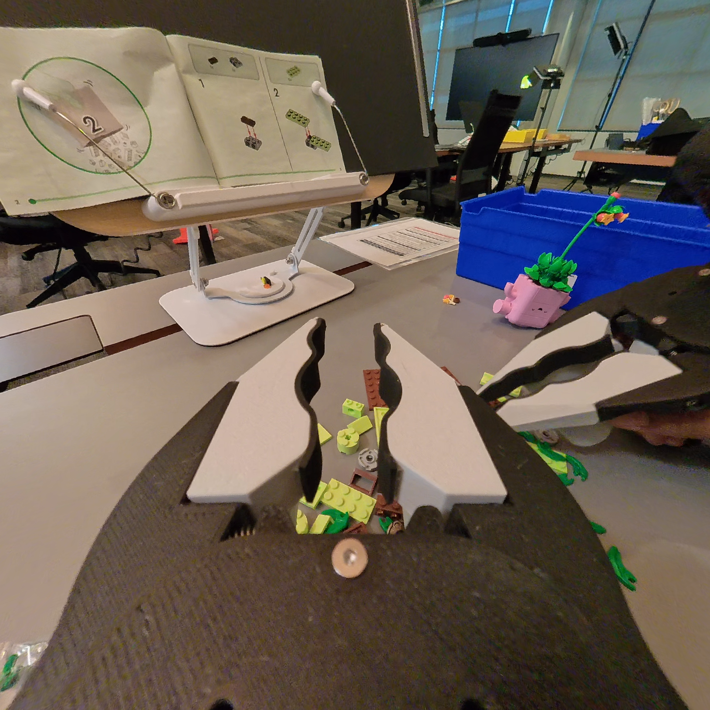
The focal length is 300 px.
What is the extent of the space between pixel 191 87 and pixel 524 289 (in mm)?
349

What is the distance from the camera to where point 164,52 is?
0.217m

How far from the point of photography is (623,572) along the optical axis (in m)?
0.155

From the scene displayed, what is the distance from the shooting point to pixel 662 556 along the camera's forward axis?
163 millimetres

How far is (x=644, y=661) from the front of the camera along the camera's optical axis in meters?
0.043

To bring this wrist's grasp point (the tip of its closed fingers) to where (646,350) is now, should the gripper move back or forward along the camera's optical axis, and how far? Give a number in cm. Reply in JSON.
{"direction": "forward", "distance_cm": 3.0}

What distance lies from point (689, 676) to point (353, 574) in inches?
7.49

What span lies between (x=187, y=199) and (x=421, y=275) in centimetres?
33.4

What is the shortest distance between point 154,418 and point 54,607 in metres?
0.118

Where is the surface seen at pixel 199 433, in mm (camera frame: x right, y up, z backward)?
(-41, -20, -78)

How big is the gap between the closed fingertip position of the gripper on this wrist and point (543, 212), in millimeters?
532

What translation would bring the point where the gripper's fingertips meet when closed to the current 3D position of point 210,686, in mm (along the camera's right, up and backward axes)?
(-18, -57, 115)

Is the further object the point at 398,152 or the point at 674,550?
the point at 398,152

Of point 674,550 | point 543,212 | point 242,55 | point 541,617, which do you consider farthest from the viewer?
point 543,212

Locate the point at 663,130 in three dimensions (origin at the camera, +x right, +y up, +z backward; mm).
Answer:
(1118, 813, -1077)

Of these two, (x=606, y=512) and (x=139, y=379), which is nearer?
(x=606, y=512)

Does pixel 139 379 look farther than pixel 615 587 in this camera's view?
Yes

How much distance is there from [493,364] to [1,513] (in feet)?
1.240

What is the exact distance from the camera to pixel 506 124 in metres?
1.895

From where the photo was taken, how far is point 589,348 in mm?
186

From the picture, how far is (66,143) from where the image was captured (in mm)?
196

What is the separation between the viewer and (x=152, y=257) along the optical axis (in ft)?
7.743

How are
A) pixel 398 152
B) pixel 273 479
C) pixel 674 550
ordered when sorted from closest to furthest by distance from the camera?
pixel 273 479, pixel 674 550, pixel 398 152

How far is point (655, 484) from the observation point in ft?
0.644

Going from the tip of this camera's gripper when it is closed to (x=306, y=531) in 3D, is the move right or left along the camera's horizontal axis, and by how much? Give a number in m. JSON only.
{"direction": "left", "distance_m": 0.027}

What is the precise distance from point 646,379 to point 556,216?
461mm

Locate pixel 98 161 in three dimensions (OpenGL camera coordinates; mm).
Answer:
(-176, 133, -205)
